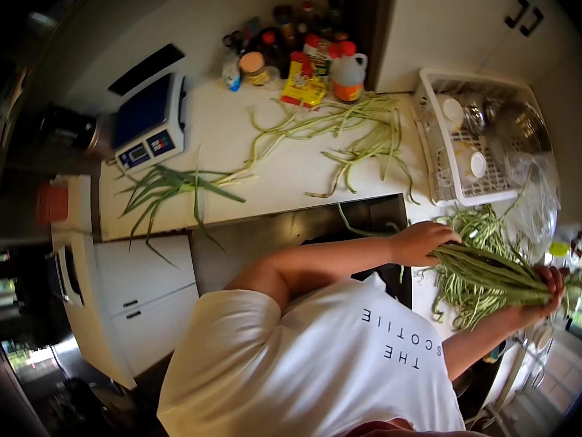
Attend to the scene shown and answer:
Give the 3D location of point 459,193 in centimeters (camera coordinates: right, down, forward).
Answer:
(36.6, -5.2, 38.1)

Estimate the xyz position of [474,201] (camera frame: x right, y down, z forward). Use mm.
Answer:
(411, -36, 374)

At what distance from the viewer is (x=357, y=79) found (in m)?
0.46

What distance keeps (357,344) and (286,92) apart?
652 millimetres

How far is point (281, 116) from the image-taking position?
0.61 meters

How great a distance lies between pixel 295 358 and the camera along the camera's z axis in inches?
6.78

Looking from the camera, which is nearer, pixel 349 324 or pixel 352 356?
pixel 352 356

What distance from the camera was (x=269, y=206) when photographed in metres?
0.62

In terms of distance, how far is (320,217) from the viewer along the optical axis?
1.36 m

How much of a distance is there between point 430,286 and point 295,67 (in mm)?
744

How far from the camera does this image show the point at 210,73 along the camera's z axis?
2.107 feet

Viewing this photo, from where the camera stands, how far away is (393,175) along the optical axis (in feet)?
1.78

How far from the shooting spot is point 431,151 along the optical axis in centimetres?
50.3

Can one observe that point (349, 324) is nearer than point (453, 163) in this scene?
Yes

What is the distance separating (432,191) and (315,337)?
1.736 ft

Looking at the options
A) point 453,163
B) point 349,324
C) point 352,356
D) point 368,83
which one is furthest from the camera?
point 368,83

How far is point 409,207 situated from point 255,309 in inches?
19.18

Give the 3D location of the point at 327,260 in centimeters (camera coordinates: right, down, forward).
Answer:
(6.0, 6.9, 36.2)

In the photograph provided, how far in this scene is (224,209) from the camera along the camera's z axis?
0.65 metres

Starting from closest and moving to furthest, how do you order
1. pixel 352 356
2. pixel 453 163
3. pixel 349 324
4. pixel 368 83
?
1. pixel 352 356
2. pixel 349 324
3. pixel 453 163
4. pixel 368 83

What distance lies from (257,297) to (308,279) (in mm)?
125

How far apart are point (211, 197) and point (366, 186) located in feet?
1.50

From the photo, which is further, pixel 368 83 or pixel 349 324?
pixel 368 83
